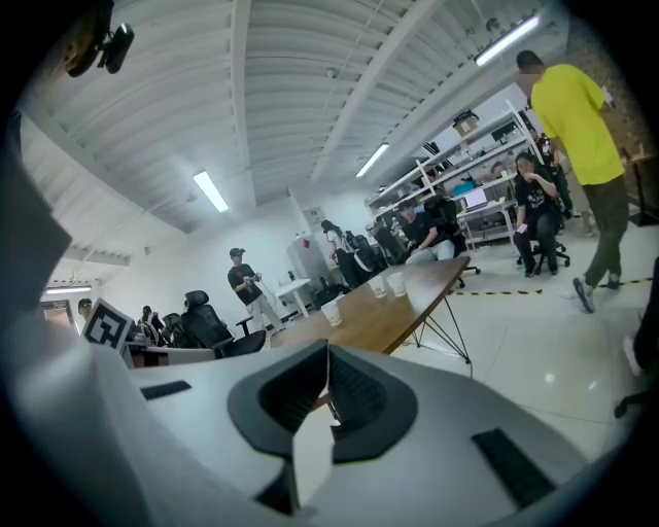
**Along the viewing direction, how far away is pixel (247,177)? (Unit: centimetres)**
219.6

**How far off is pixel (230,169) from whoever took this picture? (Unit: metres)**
2.021

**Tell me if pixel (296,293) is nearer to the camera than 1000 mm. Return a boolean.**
false

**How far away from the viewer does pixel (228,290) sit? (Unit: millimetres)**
2819

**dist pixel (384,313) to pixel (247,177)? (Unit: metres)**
2.750

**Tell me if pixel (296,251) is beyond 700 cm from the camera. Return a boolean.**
false

